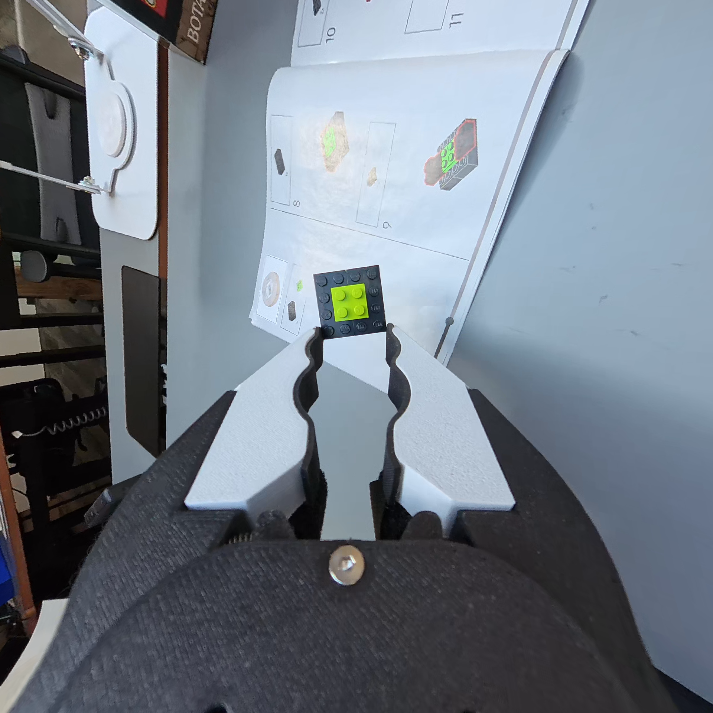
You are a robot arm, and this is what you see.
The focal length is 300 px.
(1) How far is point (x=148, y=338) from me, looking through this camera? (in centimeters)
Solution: Roughly 38.5 centimetres from the viewpoint.
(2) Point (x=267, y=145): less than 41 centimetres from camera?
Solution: Yep
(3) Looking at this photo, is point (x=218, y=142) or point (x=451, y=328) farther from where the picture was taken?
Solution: Farther: point (x=218, y=142)
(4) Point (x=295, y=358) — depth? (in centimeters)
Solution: 10.9 centimetres from the camera.
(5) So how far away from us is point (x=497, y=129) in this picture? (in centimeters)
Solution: Roughly 14.6 centimetres from the viewpoint.
